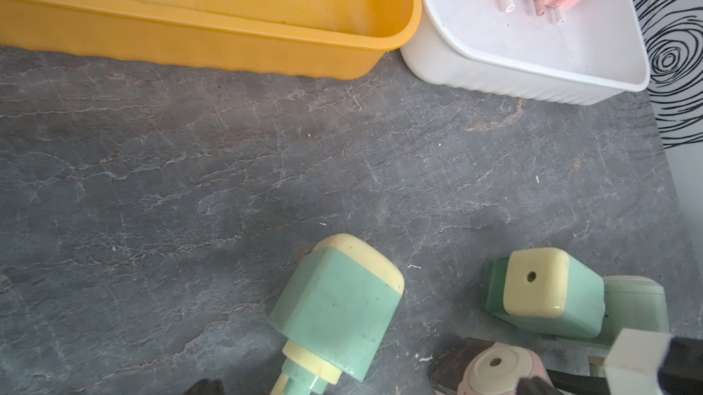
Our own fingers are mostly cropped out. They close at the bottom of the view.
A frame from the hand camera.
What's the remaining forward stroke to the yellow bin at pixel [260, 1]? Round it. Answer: 25cm
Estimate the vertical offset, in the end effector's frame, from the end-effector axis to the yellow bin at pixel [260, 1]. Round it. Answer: up 12cm
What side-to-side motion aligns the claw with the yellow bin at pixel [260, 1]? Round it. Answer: left 9cm
